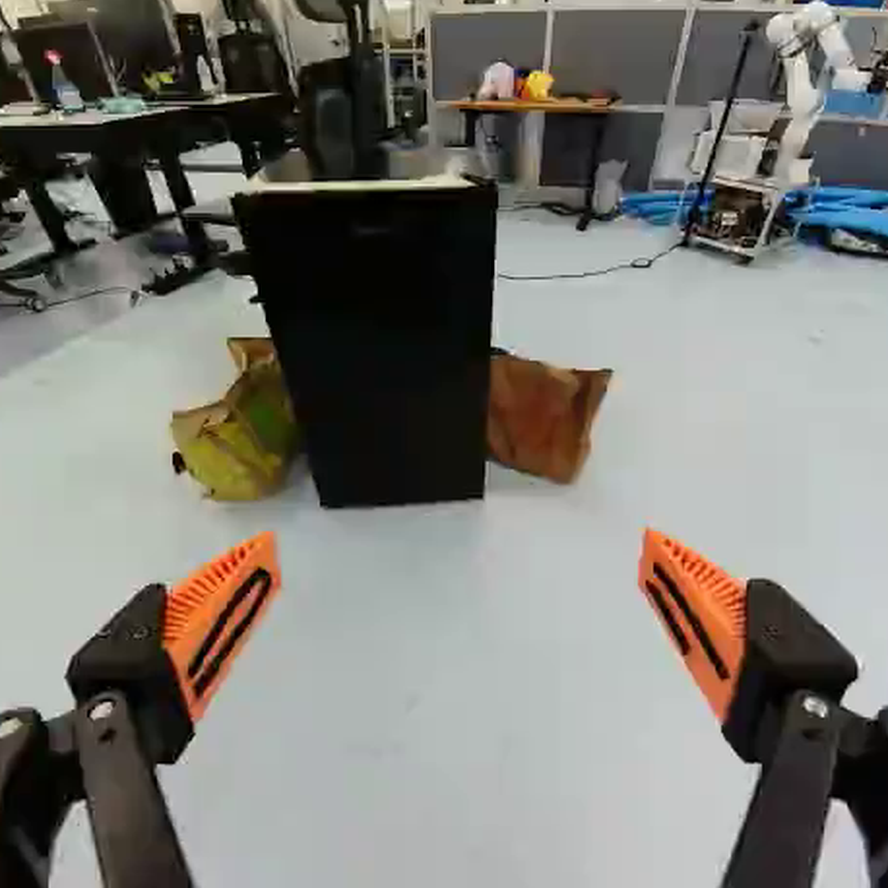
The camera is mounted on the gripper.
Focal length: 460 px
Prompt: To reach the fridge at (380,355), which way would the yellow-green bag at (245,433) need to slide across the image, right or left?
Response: right

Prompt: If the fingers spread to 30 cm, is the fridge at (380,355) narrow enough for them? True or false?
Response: false

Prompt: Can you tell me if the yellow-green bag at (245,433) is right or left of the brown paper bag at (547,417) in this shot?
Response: left

